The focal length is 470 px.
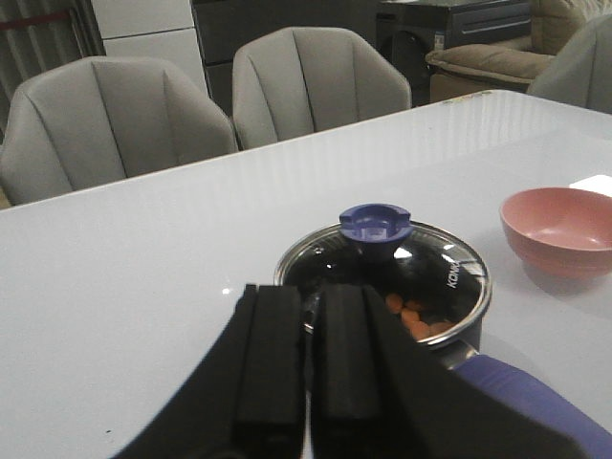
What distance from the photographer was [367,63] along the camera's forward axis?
1231 millimetres

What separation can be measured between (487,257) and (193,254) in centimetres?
36.0

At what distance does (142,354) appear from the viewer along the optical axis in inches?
18.07

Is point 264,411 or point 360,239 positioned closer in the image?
point 264,411

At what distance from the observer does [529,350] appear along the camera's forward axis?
413mm

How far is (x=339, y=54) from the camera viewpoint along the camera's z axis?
4.083 ft

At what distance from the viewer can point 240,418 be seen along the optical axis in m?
0.072

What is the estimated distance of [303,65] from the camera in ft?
4.106

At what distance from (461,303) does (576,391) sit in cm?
11.8

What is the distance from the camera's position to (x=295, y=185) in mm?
765

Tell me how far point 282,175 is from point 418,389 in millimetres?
742

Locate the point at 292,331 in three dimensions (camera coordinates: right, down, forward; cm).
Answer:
(-0.3, 2.5, 9.5)

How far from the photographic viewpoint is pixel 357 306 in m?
0.106

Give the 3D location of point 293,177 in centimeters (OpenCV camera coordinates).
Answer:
(-2.3, -5.3, 79.7)

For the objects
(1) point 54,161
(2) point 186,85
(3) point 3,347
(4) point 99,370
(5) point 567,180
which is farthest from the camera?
(2) point 186,85

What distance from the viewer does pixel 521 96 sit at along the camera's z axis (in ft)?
3.510

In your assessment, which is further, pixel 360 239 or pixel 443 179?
pixel 443 179

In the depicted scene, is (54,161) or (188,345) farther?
(54,161)

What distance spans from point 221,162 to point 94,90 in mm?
412

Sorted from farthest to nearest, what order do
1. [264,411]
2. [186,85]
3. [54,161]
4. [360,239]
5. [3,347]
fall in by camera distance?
[186,85], [54,161], [3,347], [360,239], [264,411]

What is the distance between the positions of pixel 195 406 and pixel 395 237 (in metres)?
0.283

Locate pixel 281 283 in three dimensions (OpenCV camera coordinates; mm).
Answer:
(-21, 61, 383)

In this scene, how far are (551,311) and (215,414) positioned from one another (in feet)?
1.505
